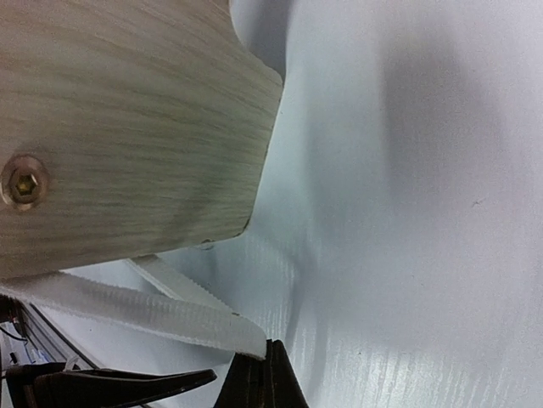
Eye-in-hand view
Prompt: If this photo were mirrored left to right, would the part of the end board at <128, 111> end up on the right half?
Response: yes

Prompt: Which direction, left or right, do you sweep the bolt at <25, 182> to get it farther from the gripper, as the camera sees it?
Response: left

